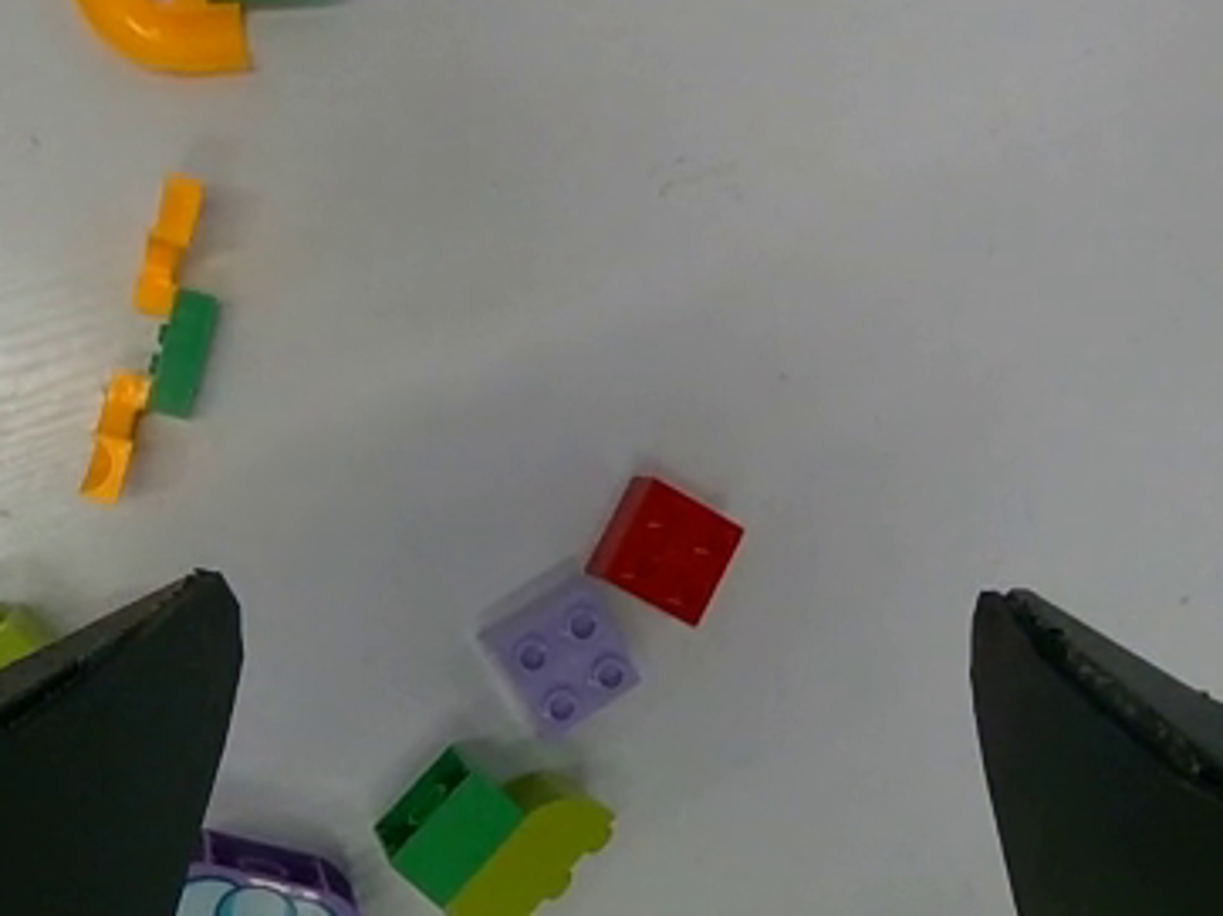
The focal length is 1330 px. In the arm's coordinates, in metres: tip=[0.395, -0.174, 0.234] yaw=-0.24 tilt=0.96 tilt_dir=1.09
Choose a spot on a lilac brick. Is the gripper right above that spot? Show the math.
Lilac brick: at (559, 647)
Spot straight below the gripper: (368, 544)
Gap right in the image ≈ 0.049 m
Gap up in the image ≈ -0.027 m
Image right, in the arm's axes = (cos(yaw), sin(yaw)) = (cos(-0.24), sin(-0.24)) = (0.971, -0.238)
Image up, in the arm's axes = (-sin(yaw), cos(yaw)) = (0.238, 0.971)
Move = gap right × image right + gap up × image up = 0.049 × (0.971, -0.238) + (-0.027) × (0.238, 0.971) = (0.041, -0.038) m
Goal = tip + move = (0.395, -0.174) + (0.041, -0.038) = (0.436, -0.212) m
Distance to move = √(0.041² + (-0.038)²) = 0.056 m
Lined up (within 0.02 m)? 0.056 ≥ 0.02, so no
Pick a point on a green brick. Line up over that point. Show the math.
Green brick: at (444, 829)
Spot straight below the gripper: (368, 544)
Gap right in the image ≈ 0.018 m
Gap up in the image ≈ -0.072 m
Image right, in the arm's axes = (cos(yaw), sin(yaw)) = (cos(-0.24), sin(-0.24)) = (0.971, -0.238)
Image up, in the arm's axes = (-sin(yaw), cos(yaw)) = (0.238, 0.971)
Move = gap right × image right + gap up × image up = 0.018 × (0.971, -0.238) + (-0.072) × (0.238, 0.971) = (0.000, -0.074) m
Goal = tip + move = (0.395, -0.174) + (0.000, -0.074) = (0.395, -0.248) m
Distance to move = √(0.000² + (-0.074)²) = 0.074 m
Lined up already (within 0.02 m)? 0.074 ≥ 0.02, so no
